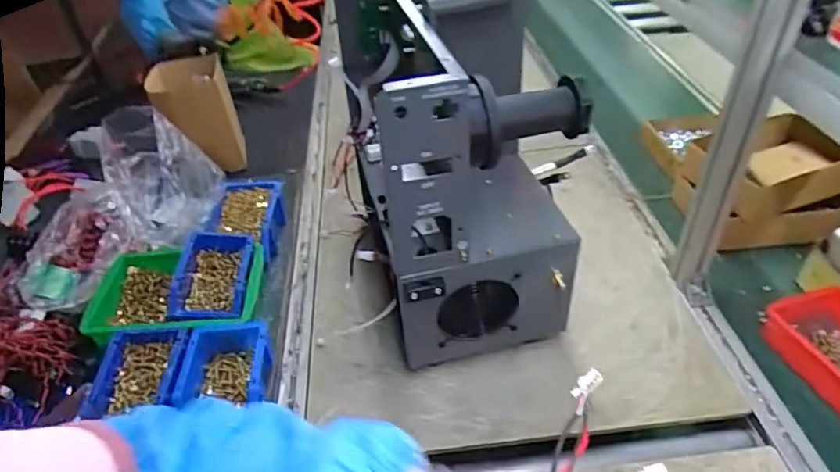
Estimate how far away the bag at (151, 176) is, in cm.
91.2
